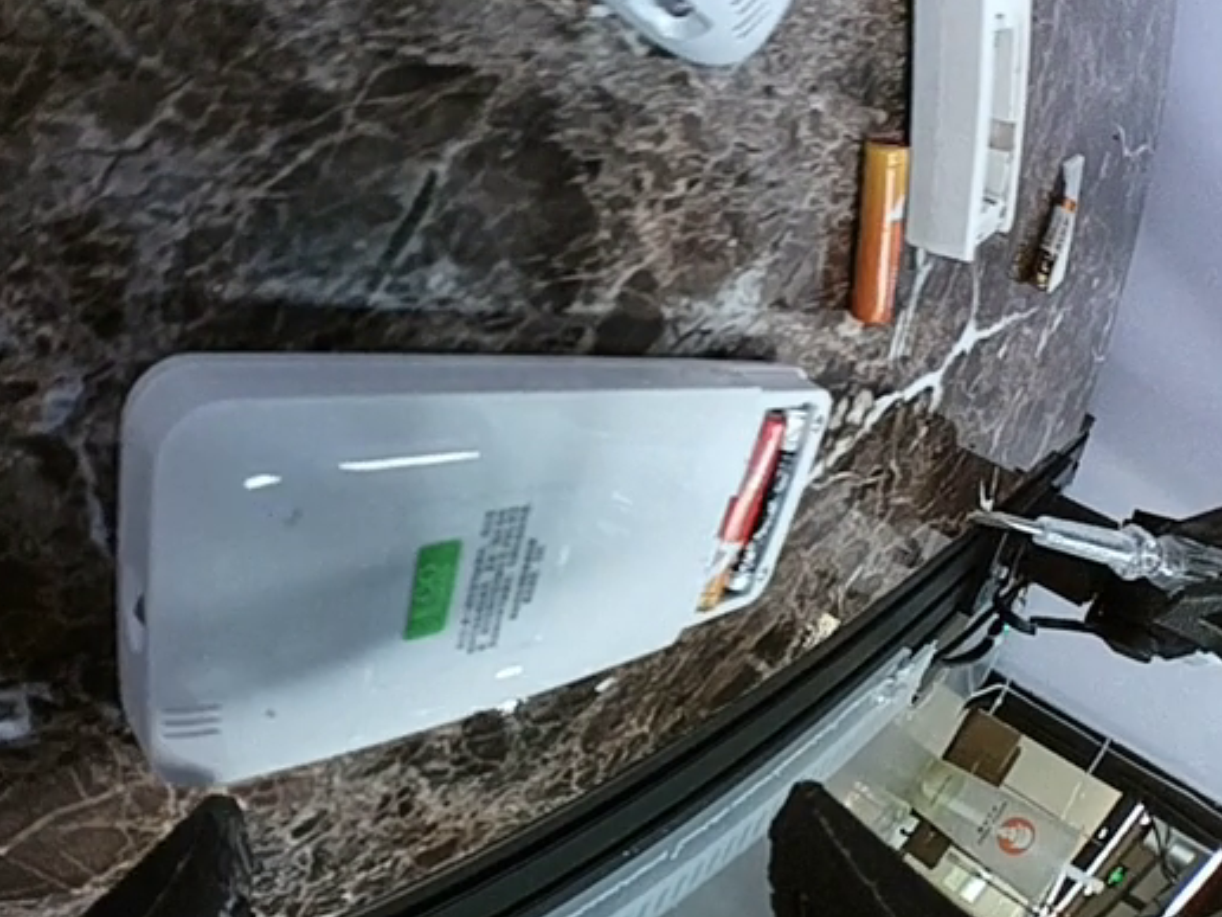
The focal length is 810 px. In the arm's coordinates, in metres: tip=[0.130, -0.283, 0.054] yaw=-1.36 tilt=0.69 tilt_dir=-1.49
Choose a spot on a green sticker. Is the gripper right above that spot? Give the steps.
Green sticker: pixel (434, 581)
Spot straight below the gripper: (403, 722)
Gap right in the image ≈ 0.007 m
Gap up in the image ≈ 0.023 m
Image right, in the arm's axes = (cos(yaw), sin(yaw)) = (cos(-1.36), sin(-1.36)) = (0.209, -0.978)
Image up, in the arm's axes = (-sin(yaw), cos(yaw)) = (0.978, 0.209)
Move = gap right × image right + gap up × image up = 0.007 × (0.209, -0.978) + 0.023 × (0.978, 0.209) = (0.024, -0.002) m
Target = tip + move = (0.130, -0.283) + (0.024, -0.002) = (0.154, -0.285) m
Distance to move = √(0.024² + (-0.002)²) = 0.024 m
Lined up (within 0.02 m)? 0.024 ≥ 0.02, so no
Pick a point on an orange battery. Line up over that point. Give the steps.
Orange battery: pixel (886, 159)
Spot straight below the gripper: (403, 722)
Gap right in the image ≈ 0.133 m
Gap up in the image ≈ 0.062 m
Image right, in the arm's axes = (cos(yaw), sin(yaw)) = (cos(-1.36), sin(-1.36)) = (0.209, -0.978)
Image up, in the arm's axes = (-sin(yaw), cos(yaw)) = (0.978, 0.209)
Move = gap right × image right + gap up × image up = 0.133 × (0.209, -0.978) + 0.062 × (0.978, 0.209) = (0.088, -0.117) m
Target = tip + move = (0.130, -0.283) + (0.088, -0.117) = (0.218, -0.400) m
Distance to move = √(0.088² + (-0.117)²) = 0.146 m
Already lined up (within 0.02 m)? 0.146 ≥ 0.02, so no
